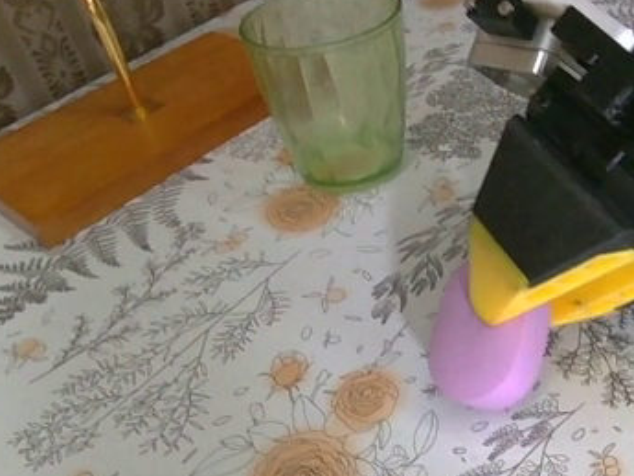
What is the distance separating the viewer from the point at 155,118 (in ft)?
1.588

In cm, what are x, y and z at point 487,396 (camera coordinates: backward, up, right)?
(-25.5, -5.8, 6.3)

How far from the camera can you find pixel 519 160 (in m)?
0.231

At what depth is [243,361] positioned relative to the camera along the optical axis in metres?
0.320

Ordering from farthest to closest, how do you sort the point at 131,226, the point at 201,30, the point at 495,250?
the point at 201,30 > the point at 131,226 > the point at 495,250

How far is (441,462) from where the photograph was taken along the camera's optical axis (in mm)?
257

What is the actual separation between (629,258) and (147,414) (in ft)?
0.670

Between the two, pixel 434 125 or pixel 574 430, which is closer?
pixel 574 430

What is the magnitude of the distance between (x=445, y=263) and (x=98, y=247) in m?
0.195

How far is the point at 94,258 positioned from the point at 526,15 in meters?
0.260

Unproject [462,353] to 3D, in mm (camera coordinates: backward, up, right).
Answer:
(-263, -44, 55)

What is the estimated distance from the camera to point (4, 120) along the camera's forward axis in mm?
573

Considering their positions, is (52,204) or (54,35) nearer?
(52,204)

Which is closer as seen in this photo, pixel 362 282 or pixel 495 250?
pixel 495 250

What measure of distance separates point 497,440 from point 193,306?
16.4cm

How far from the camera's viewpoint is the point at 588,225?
209 mm

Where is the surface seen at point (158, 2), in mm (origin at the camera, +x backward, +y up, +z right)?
(-632, 196, -130)

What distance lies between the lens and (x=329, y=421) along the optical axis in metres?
0.282

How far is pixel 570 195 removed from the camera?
0.705 ft

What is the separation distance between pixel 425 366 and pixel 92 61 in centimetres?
43.1

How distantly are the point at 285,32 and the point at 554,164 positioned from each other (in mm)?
218

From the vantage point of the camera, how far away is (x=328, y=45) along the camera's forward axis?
1.110 ft

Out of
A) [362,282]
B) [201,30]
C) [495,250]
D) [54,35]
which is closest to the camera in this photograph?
[495,250]
